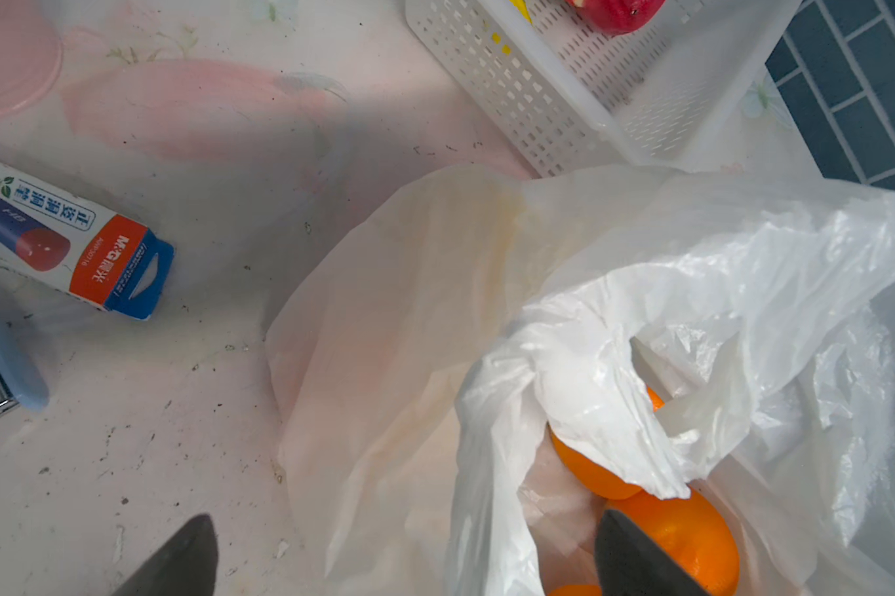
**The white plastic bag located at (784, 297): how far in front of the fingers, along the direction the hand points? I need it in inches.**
2.3

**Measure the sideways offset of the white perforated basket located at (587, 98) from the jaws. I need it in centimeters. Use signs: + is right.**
11.1

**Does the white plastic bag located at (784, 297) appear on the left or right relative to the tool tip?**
right

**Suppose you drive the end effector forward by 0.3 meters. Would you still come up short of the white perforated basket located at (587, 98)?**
No

